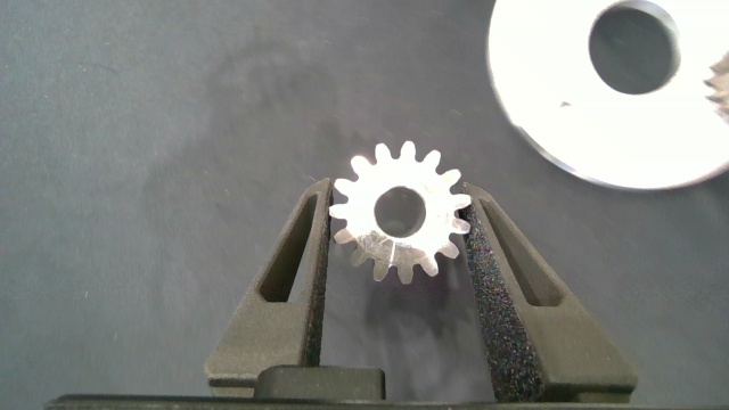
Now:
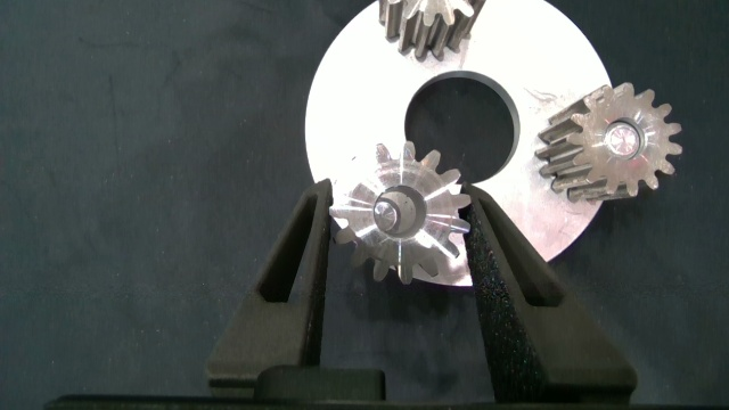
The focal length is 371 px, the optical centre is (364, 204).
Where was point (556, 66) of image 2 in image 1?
out of view
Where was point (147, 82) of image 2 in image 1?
out of view
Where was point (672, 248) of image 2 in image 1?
out of view
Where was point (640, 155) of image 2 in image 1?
out of view
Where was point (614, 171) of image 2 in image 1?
out of view
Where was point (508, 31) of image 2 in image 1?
out of view
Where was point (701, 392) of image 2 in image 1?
out of view
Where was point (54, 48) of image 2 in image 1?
out of view
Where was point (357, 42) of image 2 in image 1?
out of view
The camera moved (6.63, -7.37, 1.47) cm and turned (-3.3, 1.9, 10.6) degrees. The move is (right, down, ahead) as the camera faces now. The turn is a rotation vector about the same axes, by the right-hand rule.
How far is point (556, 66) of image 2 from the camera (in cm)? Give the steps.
Match in image 1: out of view, so can't triangulate
Estimated depth ≈ 16.5 cm
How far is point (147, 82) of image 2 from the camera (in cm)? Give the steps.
Match in image 1: out of view, so can't triangulate
Estimated depth ≈ 17.0 cm
